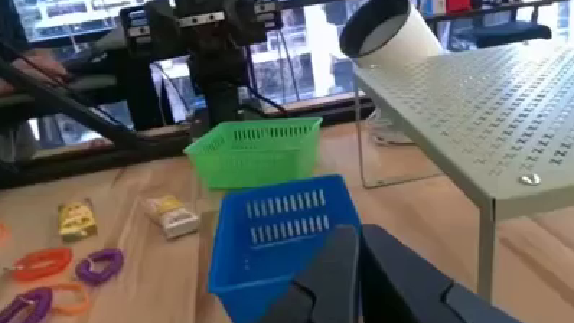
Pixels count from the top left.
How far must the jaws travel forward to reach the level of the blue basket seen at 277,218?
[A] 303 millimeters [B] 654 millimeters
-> A
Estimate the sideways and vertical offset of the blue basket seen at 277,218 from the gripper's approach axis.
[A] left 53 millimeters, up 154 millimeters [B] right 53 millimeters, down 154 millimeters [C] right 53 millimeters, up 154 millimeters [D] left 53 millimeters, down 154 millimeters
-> D
